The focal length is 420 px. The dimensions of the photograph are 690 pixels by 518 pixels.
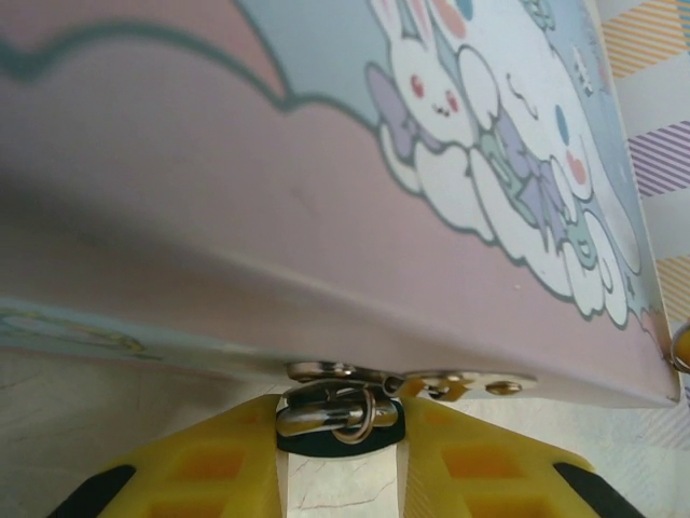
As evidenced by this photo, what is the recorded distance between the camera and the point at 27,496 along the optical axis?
78 millimetres

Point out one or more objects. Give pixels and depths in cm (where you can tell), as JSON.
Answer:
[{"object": "padlock", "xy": [336, 417], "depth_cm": 7.6}, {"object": "tin", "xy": [216, 162]}]

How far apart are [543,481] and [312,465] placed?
0.079 metres

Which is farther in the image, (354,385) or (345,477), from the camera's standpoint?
(345,477)

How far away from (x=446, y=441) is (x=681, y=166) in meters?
0.676

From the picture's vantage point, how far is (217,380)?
106 millimetres

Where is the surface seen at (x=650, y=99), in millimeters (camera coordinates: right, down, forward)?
(432, -222, 580)

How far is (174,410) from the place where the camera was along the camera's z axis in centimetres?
9.9

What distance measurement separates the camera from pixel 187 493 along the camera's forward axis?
58 millimetres

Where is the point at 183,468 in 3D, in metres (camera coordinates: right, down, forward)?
(-0.024, 0.033, 0.066)

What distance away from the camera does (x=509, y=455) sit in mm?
67

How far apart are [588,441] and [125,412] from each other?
287mm

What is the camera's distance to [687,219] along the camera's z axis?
1.827 ft

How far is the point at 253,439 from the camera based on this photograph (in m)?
0.071

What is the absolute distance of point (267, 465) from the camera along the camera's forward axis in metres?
0.065

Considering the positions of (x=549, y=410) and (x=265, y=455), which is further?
(x=549, y=410)

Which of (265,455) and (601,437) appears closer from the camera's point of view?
(265,455)

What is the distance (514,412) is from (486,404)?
0.028 metres
